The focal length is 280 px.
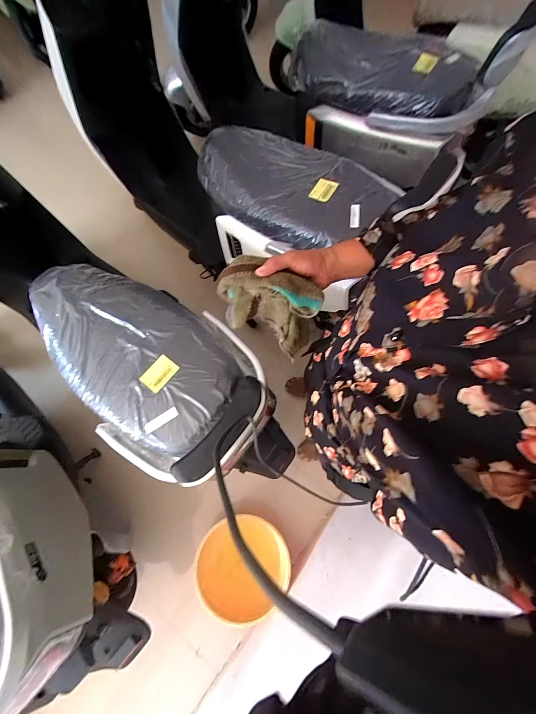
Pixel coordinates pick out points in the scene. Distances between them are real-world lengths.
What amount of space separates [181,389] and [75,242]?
3.300 feet

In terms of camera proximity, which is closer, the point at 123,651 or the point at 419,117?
the point at 123,651

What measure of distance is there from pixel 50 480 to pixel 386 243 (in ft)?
3.869

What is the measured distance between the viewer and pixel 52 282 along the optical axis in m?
0.726

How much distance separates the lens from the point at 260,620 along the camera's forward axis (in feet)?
3.637

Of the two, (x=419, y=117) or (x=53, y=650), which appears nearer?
(x=53, y=650)

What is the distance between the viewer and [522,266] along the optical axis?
0.567 feet

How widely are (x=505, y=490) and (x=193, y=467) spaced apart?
38.6 centimetres

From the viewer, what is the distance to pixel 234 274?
16.66 inches

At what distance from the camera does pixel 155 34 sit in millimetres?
1102

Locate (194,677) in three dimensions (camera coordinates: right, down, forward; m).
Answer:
(-0.339, 1.486, 1.294)

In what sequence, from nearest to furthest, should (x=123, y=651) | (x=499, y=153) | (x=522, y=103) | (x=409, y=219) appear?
(x=499, y=153) → (x=409, y=219) → (x=123, y=651) → (x=522, y=103)

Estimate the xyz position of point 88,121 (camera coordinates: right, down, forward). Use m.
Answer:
(-0.702, -0.925, 1.094)

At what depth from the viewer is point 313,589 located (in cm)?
94.3

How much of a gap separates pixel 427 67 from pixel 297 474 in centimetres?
166.1

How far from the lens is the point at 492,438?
6.44 inches

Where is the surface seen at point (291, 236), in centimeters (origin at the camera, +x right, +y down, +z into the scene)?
(6.9, -34.7, 80.1)

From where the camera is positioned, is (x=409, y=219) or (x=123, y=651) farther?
(x=123, y=651)

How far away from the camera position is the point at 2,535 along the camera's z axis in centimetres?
64.1

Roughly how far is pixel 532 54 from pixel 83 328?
2057 millimetres

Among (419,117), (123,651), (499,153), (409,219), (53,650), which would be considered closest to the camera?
(499,153)

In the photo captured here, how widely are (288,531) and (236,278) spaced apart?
4.189 ft

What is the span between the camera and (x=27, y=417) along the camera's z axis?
3.514 ft
